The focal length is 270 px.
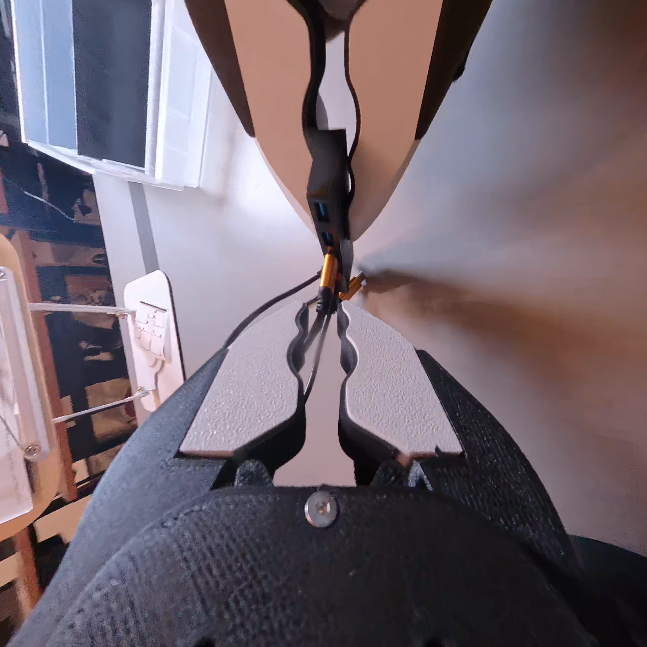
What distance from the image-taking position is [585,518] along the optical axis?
15.4 cm

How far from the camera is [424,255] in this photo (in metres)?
0.188

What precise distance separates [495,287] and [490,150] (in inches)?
3.16

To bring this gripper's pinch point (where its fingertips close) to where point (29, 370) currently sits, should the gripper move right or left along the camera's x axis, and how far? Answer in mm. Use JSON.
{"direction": "left", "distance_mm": 319}

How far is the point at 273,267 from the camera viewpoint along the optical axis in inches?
10.75

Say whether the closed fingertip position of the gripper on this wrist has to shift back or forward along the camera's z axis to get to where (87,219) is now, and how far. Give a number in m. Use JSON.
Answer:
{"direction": "forward", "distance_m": 1.619}

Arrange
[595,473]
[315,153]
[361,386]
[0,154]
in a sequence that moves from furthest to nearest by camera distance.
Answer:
1. [0,154]
2. [595,473]
3. [315,153]
4. [361,386]

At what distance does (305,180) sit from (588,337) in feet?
0.549

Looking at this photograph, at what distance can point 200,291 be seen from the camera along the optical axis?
353mm

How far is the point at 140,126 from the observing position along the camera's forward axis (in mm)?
364

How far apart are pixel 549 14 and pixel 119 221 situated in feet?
1.887

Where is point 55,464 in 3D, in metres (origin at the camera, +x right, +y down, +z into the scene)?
(-0.295, 0.154, 0.298)

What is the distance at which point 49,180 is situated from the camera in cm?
159.4

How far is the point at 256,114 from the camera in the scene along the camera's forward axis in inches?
4.13

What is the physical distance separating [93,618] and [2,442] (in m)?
0.382

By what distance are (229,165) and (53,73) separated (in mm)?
335

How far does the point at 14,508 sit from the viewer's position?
266 millimetres

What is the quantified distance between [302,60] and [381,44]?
0.026 metres

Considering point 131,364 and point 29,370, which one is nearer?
point 29,370

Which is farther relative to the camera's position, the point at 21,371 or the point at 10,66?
the point at 10,66

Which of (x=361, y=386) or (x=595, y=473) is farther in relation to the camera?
(x=595, y=473)

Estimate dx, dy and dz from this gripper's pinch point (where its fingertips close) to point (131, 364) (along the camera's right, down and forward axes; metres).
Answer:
(-0.361, 0.086, 0.367)

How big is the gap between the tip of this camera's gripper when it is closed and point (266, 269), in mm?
154

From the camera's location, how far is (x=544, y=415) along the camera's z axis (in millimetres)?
160

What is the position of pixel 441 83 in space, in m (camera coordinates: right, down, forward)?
(0.039, -0.079, 0.090)

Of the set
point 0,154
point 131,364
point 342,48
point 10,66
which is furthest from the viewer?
point 0,154

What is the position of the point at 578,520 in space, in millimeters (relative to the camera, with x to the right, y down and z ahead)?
(147, 113, 156)
